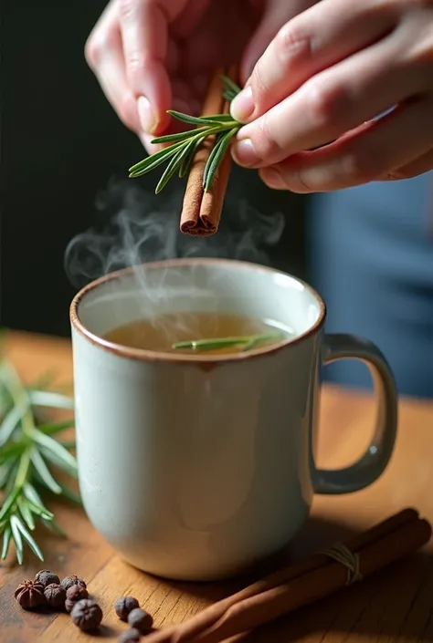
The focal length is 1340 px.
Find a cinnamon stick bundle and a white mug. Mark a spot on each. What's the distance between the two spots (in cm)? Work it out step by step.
Cinnamon stick bundle: pixel (195, 192), depth ≈ 43.9 cm
White mug: pixel (210, 420), depth ≈ 42.7 cm
Difference in the image plane ≈ 7.4 cm
Depth difference = 43.9 - 42.7 = 1.2 cm
Distance = √(difference in the image plane² + depth difference²) = √(7.4² + 1.2²) = 7.5 cm
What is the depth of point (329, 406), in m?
0.585
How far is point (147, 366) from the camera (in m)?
0.420
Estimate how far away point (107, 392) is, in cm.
43.4
